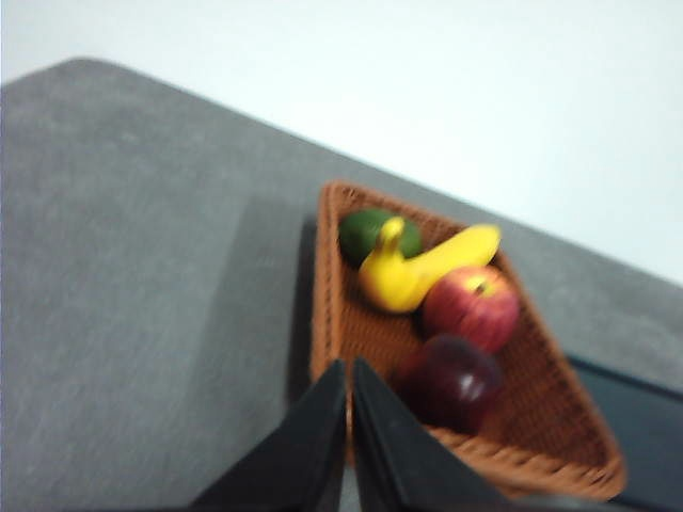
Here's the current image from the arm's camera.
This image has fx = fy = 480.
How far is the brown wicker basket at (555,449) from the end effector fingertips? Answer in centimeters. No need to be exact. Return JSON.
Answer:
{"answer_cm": 25}
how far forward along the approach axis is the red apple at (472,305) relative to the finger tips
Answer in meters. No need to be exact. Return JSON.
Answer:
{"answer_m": 0.21}
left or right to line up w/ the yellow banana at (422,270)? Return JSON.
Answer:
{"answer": "right"}
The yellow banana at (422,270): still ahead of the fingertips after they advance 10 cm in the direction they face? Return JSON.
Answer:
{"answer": true}
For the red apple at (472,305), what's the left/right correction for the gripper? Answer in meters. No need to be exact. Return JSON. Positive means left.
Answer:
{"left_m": -0.09}
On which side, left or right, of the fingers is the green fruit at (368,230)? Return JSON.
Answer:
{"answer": "right"}
